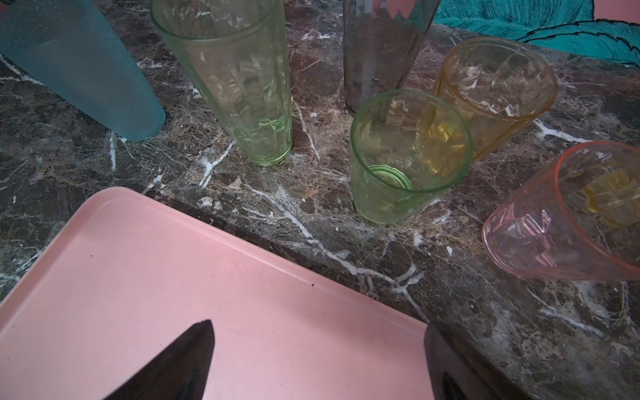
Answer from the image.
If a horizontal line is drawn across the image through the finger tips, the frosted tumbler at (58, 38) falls above it.
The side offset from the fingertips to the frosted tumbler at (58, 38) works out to 8 inches to the left.
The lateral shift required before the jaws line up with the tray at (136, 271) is 7 inches to the left.
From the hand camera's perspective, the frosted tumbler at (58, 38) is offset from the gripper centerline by 5 inches up.
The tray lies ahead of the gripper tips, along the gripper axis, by 4 inches.
